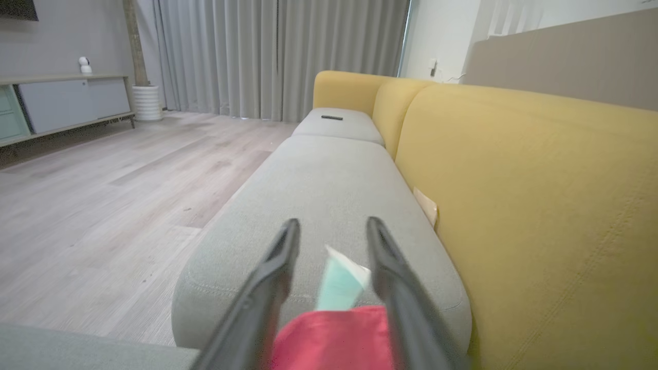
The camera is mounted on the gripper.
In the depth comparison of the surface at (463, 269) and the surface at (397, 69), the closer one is the surface at (463, 269).
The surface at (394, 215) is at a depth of 65 centimetres.
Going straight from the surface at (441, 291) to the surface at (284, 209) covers 37 centimetres.
